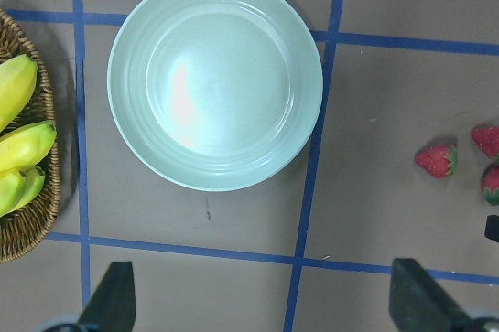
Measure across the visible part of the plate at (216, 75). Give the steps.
Real span ~ 19.6 cm
Opposite edges: (107, 82), (321, 82)
Apparent span = 321 - 107 = 214 px
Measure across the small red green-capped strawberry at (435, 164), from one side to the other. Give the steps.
Real span ~ 2.9 cm
Opposite edges: (435, 145), (435, 176)
Apparent span = 176 - 145 = 31 px
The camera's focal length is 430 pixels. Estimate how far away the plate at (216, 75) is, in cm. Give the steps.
Distance = focal length * real span / apparent span = 430 * 19.6 / 214 = 39.4 cm
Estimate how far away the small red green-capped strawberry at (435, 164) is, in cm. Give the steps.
Distance = focal length * real span / apparent span = 430 * 2.9 / 31 = 40.2 cm
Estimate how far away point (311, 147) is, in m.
0.429
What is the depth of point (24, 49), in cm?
39.0
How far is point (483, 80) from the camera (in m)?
0.398
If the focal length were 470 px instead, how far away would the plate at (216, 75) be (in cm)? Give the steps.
Distance = focal length * real span / apparent span = 470 * 19.6 / 214 = 43.0 cm
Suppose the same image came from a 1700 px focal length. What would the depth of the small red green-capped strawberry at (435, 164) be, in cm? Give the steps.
Distance = focal length * real span / apparent span = 1700 * 2.9 / 31 = 159.0 cm
